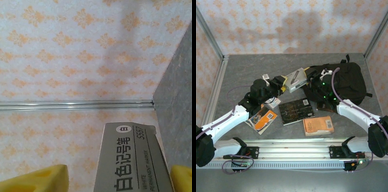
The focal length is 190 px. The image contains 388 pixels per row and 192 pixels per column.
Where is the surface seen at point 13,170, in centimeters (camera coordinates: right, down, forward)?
(-30.4, 27.8, 73.3)

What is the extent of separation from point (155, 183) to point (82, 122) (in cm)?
76.7

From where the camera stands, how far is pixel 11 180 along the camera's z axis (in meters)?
0.077

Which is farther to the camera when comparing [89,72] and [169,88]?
[89,72]

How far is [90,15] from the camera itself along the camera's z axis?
492 millimetres

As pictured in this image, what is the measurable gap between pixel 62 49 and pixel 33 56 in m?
0.097

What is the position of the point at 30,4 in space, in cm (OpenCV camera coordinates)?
(-15.1, -21.4, 47.0)

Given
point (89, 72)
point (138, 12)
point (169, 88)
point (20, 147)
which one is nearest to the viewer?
point (138, 12)

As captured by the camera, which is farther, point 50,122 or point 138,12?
point 50,122

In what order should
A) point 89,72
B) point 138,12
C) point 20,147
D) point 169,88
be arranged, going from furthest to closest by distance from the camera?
point 20,147
point 89,72
point 169,88
point 138,12

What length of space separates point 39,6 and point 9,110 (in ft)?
1.716

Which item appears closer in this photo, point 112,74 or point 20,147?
point 112,74

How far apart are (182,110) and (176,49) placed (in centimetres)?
19.4

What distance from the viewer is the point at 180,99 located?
0.546 meters

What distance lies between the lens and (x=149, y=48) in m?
0.587

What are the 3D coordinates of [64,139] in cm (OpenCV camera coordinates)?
(-12.8, 17.7, 79.4)

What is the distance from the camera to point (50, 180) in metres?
0.078

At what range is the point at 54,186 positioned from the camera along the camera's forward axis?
0.081 m

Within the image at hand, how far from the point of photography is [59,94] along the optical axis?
813mm

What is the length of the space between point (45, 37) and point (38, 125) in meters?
0.407

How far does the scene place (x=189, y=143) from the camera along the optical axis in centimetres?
49.0

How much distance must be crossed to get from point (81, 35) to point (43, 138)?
45.7 cm

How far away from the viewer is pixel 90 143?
2.575 ft
